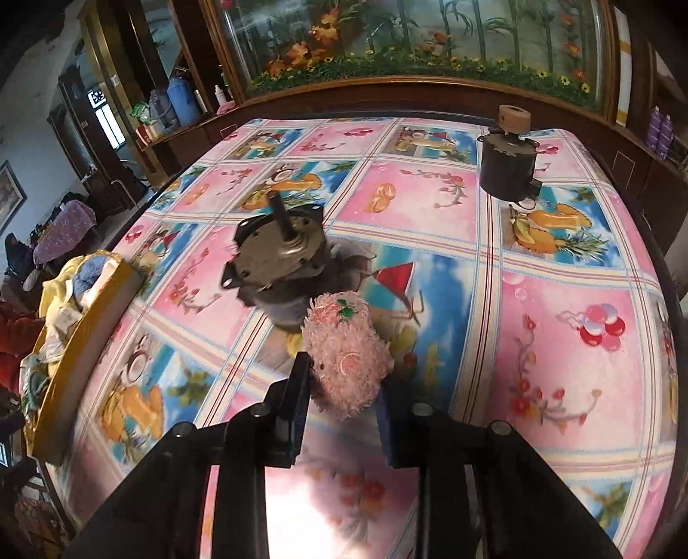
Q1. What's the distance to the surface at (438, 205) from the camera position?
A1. 22 centimeters.

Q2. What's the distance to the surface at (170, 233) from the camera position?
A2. 29 centimeters.

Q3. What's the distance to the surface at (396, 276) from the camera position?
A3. 18 centimeters.

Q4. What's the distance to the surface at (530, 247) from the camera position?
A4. 17 centimeters.

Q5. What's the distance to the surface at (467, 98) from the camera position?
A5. 75 centimeters.

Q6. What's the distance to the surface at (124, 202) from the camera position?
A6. 252 centimeters.

